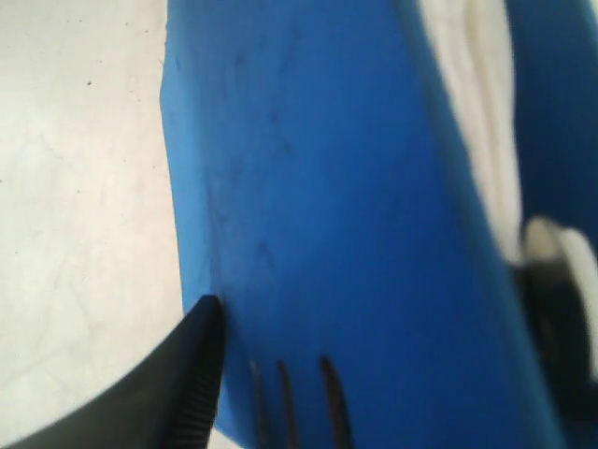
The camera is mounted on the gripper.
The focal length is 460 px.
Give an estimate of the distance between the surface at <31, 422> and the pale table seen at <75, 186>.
0.13 m
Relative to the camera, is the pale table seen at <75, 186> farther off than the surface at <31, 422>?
Yes
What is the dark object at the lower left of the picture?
It appears to be a black finger of the gripper.
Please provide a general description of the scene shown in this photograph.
The photograph is a blurred close-up of a large blue object, which appears to be a container or bin, with whitish material visible along its right side. A pale, speckled surface lies to the left. Dark, finger-like shapes, probably part of the gripper, extend into view from the bottom edge.
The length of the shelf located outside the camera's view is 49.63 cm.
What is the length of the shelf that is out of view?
The shelf is 49.63 cm long.
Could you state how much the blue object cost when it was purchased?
The purchase price of the blue object cannot be determined from the photograph.
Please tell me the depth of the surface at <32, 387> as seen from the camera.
0.24 m
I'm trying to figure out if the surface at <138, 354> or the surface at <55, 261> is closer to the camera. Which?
The surface at <138, 354>
